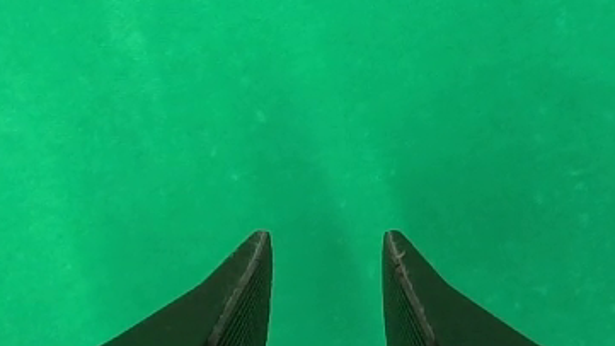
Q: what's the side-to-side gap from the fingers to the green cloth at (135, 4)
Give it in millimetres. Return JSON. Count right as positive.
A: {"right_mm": -67}
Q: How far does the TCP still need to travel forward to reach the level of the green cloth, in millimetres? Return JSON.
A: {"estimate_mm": 110}
